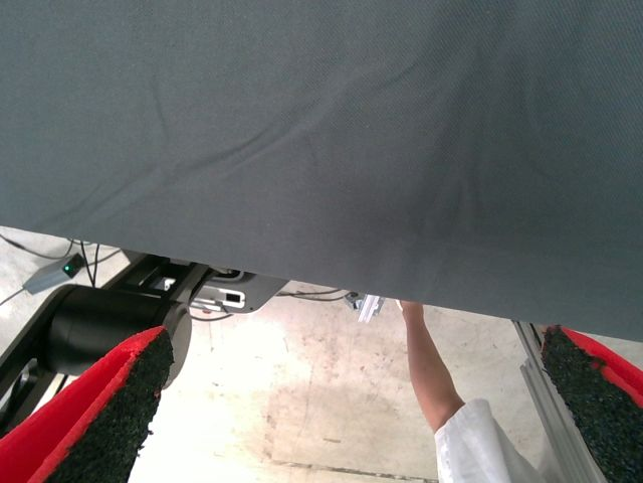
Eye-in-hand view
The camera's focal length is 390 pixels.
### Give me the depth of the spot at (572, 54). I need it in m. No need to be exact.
I'd say 0.17 m.

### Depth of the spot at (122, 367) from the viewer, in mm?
That's 76 mm.

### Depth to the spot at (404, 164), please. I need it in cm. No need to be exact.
The camera is 20 cm from the spot at (404, 164).

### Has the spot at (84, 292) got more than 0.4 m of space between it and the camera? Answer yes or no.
yes

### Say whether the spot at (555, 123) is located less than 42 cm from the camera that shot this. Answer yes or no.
yes

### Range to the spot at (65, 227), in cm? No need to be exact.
I'd estimate 24 cm.

